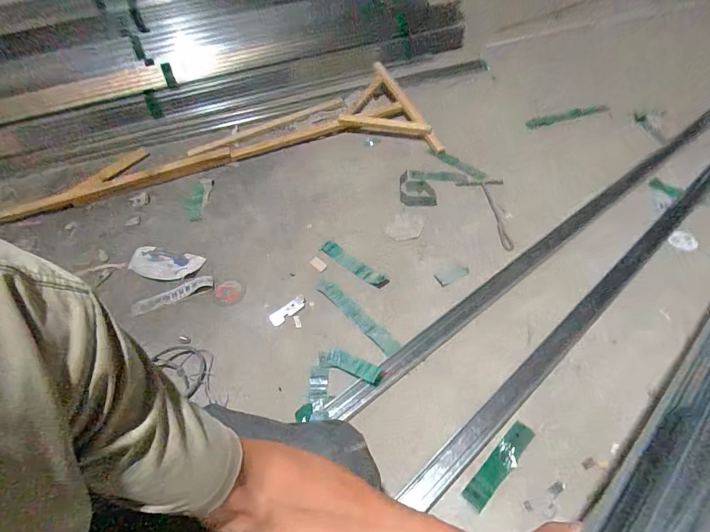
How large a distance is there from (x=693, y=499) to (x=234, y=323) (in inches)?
37.61

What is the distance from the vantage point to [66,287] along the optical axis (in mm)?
195

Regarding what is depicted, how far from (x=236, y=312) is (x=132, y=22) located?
5.163ft

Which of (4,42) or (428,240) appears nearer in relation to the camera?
(428,240)

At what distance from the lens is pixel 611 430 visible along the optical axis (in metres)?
0.702

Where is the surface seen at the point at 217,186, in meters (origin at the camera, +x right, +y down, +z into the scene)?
(-0.483, -0.281, 1.268)

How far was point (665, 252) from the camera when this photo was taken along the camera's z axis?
37.12 inches

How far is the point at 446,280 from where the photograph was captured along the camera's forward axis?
93.5 cm

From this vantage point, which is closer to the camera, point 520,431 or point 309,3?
point 520,431

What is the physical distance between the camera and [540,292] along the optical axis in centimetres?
89.1

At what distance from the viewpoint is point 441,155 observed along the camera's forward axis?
1286 millimetres

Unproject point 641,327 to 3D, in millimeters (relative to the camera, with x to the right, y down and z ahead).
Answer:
(651, 139, 821)

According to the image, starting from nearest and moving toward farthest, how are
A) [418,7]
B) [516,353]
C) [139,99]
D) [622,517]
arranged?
[622,517], [516,353], [139,99], [418,7]

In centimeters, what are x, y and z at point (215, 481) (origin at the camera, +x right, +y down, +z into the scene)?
(-10.4, 16.1, 27.0)

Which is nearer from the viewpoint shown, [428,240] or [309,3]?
[428,240]

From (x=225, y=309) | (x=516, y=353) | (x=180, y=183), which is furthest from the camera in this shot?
(x=180, y=183)

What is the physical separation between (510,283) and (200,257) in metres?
0.851

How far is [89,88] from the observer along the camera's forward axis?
138.7cm

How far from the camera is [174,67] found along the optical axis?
4.920 feet

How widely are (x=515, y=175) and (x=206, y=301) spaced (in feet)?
3.833

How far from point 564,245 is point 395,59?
1297mm

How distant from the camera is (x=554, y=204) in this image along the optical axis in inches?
53.35

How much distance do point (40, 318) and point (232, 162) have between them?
1271 mm
